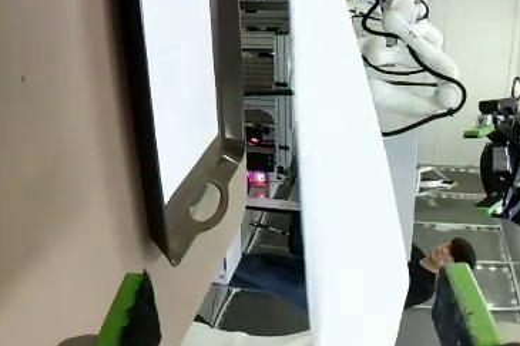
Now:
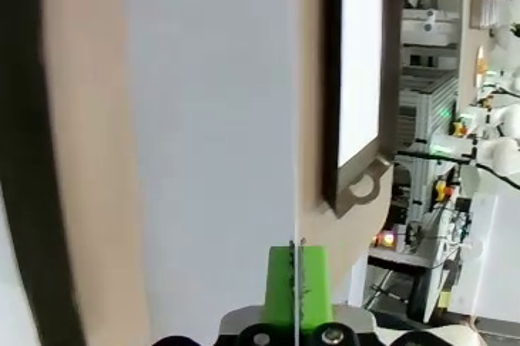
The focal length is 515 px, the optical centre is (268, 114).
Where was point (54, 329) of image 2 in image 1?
out of view
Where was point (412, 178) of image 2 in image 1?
[275, 123]
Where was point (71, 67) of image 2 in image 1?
out of view
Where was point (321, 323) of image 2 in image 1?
on the gripper
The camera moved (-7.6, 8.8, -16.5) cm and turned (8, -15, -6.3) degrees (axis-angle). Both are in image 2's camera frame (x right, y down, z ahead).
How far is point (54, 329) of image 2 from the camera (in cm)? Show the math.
In image 1: out of view, so can't triangulate
Depth ≈ 28.5 cm
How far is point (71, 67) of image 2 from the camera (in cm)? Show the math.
In image 1: out of view, so can't triangulate
Depth ≈ 30.0 cm
